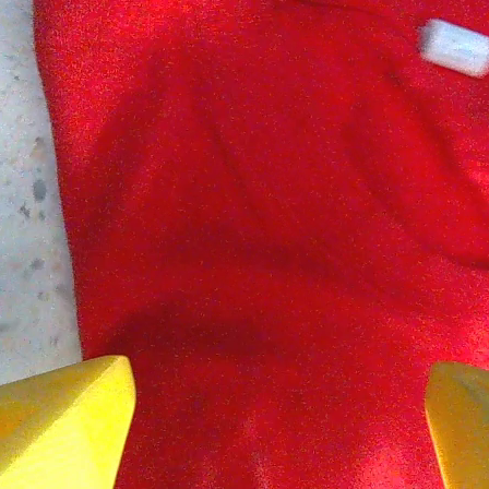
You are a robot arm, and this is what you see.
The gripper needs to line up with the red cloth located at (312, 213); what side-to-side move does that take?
0.010 m to the right
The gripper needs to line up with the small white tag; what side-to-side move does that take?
0.059 m to the right
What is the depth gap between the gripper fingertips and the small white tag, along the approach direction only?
0.088 m
